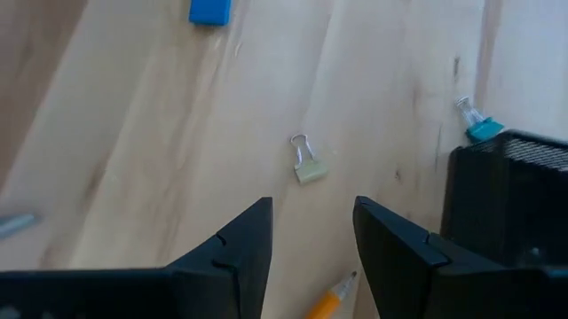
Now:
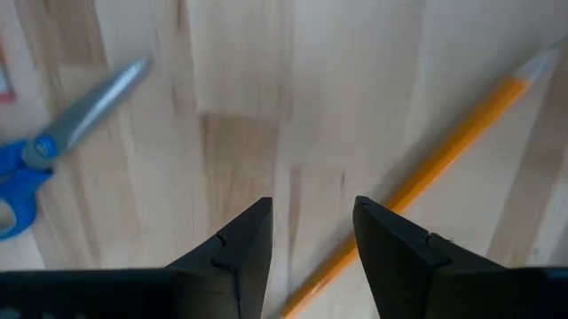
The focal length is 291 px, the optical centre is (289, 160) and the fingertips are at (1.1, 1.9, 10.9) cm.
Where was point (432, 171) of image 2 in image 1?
out of view
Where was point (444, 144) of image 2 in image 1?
out of view
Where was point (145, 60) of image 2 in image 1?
[32, 216]
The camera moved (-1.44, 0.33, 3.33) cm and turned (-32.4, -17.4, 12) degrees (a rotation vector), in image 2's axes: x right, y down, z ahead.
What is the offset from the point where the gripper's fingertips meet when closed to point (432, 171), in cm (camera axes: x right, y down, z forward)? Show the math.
Same point in image 1: out of view, so can't triangulate
Depth ≈ 11.7 cm
Right of the camera = (x - centre x) · depth / focal length = (432 - 289) · 11.7 / 291 = 5.7 cm
Down from the camera = (y - centre y) · depth / focal length = (171 - 160) · 11.7 / 291 = 0.4 cm
Offset = (right, down, depth) - fingertips = (5.7, 0.4, 11.7) - (1.1, 1.9, 10.9) = (4.6, -1.5, 0.8) cm
Is that point where the fingertips would close? maybe
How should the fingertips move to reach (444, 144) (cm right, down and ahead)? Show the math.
Same point in image 1: out of view, so can't triangulate
Depth ≈ 11.4 cm
Right of the camera = (x - centre x) · depth / focal length = (444 - 289) · 11.4 / 291 = 6.1 cm
Down from the camera = (y - centre y) · depth / focal length = (144 - 160) · 11.4 / 291 = -0.6 cm
Offset = (right, down, depth) - fingertips = (6.1, -0.6, 11.4) - (1.1, 1.9, 10.9) = (5.0, -2.5, 0.5) cm
Is that point where the fingertips would close? no
